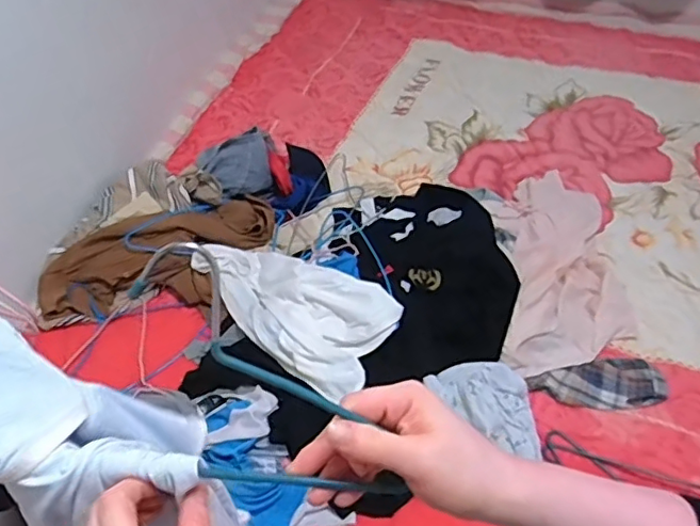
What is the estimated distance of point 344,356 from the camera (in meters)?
1.036

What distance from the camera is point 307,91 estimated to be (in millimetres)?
1730

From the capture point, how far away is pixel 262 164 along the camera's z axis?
53.88 inches

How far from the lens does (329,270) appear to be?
112.3 cm

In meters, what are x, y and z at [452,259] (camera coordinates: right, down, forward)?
(0.209, -0.007, 1.251)

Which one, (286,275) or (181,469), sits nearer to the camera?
(181,469)

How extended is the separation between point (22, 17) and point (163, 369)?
2.935ft

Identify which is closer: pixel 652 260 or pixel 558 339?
pixel 558 339

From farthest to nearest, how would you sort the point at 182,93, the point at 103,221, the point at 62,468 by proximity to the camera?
the point at 182,93
the point at 103,221
the point at 62,468

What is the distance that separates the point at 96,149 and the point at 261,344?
0.757m

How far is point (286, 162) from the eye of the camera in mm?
1402

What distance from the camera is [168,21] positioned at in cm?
165.6

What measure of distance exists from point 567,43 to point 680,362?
103.3 cm

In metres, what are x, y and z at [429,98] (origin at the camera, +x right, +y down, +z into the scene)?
(0.224, -0.462, 1.708)

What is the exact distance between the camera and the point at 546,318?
3.869ft

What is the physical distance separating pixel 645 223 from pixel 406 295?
0.597 meters

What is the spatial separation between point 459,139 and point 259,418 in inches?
37.11

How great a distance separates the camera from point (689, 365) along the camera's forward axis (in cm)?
115.7

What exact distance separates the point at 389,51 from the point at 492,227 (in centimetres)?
84.7

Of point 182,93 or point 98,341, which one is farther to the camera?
point 182,93

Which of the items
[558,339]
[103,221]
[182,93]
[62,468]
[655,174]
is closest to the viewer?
[62,468]

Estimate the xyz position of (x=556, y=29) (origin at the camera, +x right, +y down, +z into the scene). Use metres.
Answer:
(0.612, -0.693, 1.815)

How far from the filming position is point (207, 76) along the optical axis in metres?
1.715
